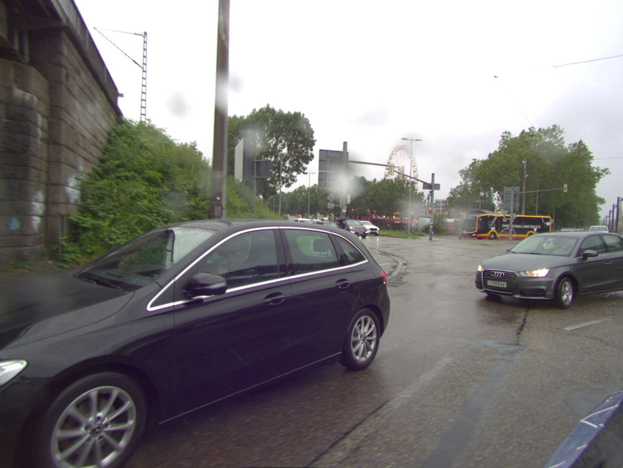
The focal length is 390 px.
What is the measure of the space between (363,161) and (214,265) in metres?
24.5

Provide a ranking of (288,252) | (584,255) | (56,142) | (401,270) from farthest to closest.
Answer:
(401,270) > (56,142) > (584,255) > (288,252)

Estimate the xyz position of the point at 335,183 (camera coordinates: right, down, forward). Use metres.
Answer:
(1.51, -3.19, 25.42)

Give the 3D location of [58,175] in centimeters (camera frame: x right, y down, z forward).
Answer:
(-671, -149, 978)

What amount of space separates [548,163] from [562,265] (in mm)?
64557

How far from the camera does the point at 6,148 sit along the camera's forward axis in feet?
27.0

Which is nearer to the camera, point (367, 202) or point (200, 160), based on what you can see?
point (200, 160)

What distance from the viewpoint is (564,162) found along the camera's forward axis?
6141 cm

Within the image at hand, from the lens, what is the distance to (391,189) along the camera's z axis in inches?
2450

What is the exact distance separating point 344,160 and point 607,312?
743 inches

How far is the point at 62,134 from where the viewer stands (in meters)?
9.80

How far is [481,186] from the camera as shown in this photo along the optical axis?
62765 mm

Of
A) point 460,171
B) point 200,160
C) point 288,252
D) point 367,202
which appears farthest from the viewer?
point 367,202

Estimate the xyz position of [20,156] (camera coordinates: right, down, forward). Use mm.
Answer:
(-6756, -1734, 8468)

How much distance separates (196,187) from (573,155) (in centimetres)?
6362

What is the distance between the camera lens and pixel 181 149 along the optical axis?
19211mm

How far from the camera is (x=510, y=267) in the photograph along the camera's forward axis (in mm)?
7964

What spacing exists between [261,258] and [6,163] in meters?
8.13

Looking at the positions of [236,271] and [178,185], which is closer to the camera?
[236,271]

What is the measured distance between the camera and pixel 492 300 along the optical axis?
8.31 meters

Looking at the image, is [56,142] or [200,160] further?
[200,160]

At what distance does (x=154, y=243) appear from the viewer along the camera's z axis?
3842 mm

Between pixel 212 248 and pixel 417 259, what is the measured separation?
14874 mm
